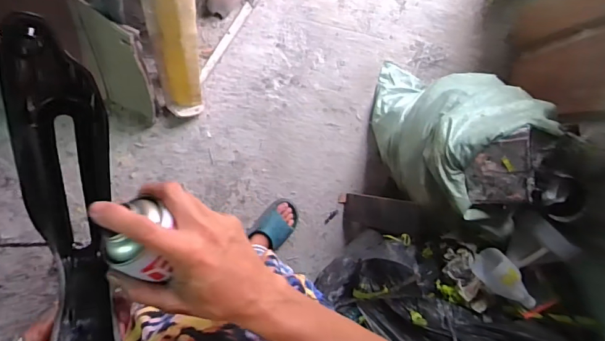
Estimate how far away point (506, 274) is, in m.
1.029
